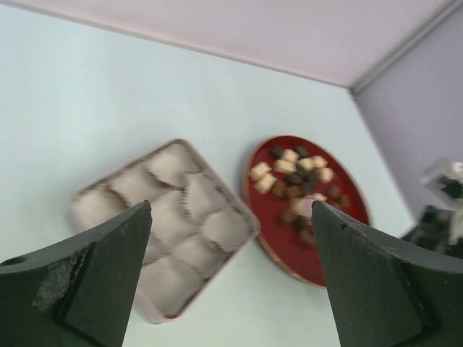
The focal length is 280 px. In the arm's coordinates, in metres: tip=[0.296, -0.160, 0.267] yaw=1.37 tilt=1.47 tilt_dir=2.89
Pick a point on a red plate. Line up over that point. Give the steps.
Red plate: pixel (299, 260)
Where the gripper would land: (134, 292)
Offset right in the picture ≈ 0.258 m
Offset up in the picture ≈ 0.071 m
Picture right, in the arm's axes = (cos(yaw), sin(yaw)) = (cos(1.37), sin(1.37)) = (0.199, 0.980)
Picture up, in the arm's axes = (-sin(yaw), cos(yaw)) = (-0.980, 0.199)
Move = offset right × picture right + offset up × picture up = 0.258 × (0.199, 0.980) + 0.071 × (-0.980, 0.199) = (-0.018, 0.267) m
Target = tip + move = (0.296, -0.160) + (-0.018, 0.267) = (0.278, 0.107) m
Distance to move = √((-0.018)² + 0.267²) = 0.268 m
Lined up to begin with (within 0.02 m)? 0.268 ≥ 0.02, so no
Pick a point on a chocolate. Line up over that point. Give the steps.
Chocolate: pixel (275, 152)
Where the gripper would land: (134, 292)
Offset right in the picture ≈ 0.215 m
Offset up in the picture ≈ 0.270 m
Picture right, in the arm's axes = (cos(yaw), sin(yaw)) = (cos(1.37), sin(1.37)) = (0.199, 0.980)
Picture up, in the arm's axes = (-sin(yaw), cos(yaw)) = (-0.980, 0.199)
Move = offset right × picture right + offset up × picture up = 0.215 × (0.199, 0.980) + 0.270 × (-0.980, 0.199) = (-0.222, 0.264) m
Target = tip + move = (0.296, -0.160) + (-0.222, 0.264) = (0.074, 0.104) m
Distance to move = √((-0.222)² + 0.264²) = 0.345 m
Lined up to begin with (within 0.02 m)? 0.345 ≥ 0.02, so no
